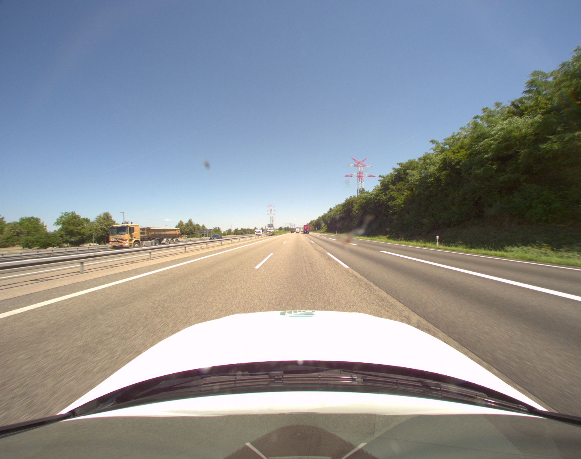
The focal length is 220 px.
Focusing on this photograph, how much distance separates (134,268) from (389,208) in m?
34.8

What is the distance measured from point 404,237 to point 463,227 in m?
7.12

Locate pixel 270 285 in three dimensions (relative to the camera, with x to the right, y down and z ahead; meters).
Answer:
(-0.68, 1.59, 6.10)

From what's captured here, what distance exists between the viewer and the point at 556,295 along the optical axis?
15.4 ft

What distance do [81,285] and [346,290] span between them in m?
7.93

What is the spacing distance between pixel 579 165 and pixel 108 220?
71041 millimetres

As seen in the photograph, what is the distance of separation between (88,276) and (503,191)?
84.8 feet

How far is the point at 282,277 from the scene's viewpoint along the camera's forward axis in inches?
285

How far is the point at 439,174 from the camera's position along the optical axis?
21.9m

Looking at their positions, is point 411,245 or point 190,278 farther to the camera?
point 411,245

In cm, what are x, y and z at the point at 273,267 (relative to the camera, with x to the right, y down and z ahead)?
(-92, 165, 940)

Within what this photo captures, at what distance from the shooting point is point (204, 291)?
5.71 meters

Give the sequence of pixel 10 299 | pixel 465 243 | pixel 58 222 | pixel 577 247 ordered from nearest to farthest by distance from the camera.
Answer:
pixel 10 299 < pixel 577 247 < pixel 465 243 < pixel 58 222

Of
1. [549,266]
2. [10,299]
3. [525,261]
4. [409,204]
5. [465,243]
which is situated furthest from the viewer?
[409,204]

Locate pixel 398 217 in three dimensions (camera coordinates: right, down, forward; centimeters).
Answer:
(1509, -154, 3147)

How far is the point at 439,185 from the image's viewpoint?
22.2m

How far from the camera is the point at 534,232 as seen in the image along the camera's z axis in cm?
1324

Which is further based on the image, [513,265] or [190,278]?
[513,265]

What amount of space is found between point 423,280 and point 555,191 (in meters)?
13.7

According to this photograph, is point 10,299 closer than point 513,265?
Yes

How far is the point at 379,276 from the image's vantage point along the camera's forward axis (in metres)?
7.07

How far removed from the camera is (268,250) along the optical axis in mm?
17984

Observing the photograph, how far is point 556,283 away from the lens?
5636 millimetres
